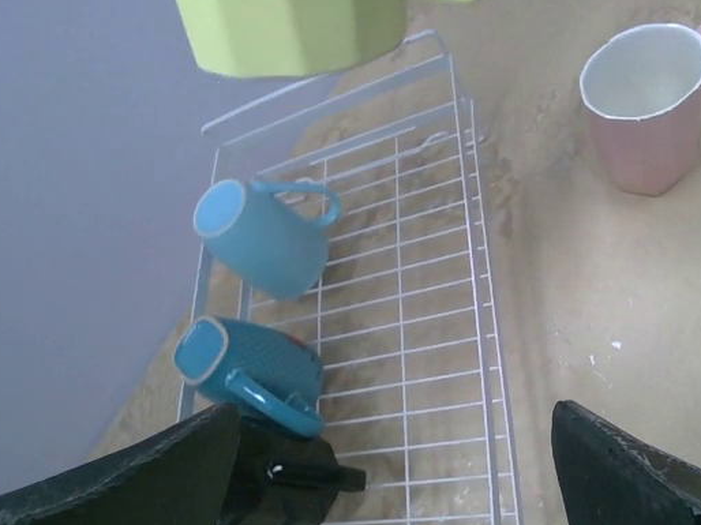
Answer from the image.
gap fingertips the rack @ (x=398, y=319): 14.3 in
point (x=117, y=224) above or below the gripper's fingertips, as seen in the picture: above
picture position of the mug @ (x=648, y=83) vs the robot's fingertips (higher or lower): higher
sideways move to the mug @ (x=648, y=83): right: 7.3 in
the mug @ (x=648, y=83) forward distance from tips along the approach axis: 13.0 in
